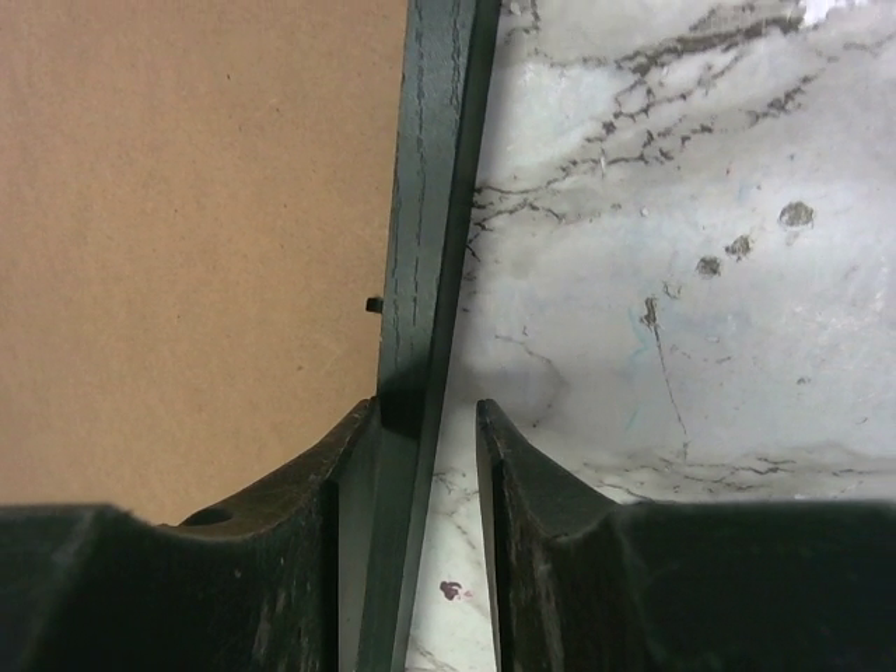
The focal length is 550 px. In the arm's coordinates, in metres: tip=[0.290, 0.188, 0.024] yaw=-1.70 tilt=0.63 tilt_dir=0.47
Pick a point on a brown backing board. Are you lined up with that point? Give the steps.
Brown backing board: pixel (198, 150)
Going straight down, the gripper lands at: (430, 411)
Error right in the image ≈ -0.069 m
Error up in the image ≈ 0.068 m
Image right, in the arm's axes = (cos(yaw), sin(yaw)) = (cos(-1.70), sin(-1.70)) = (-0.129, -0.992)
Image up, in the arm's axes = (-sin(yaw), cos(yaw)) = (0.992, -0.129)
Move = error right × image right + error up × image up = -0.069 × (-0.129, -0.992) + 0.068 × (0.992, -0.129) = (0.076, 0.060) m
New position = tip + move = (0.290, 0.188) + (0.076, 0.060) = (0.366, 0.248) m
Length of the move = √(0.076² + 0.060²) = 0.097 m
Lined up (within 0.02 m)? 0.097 ≥ 0.02, so no
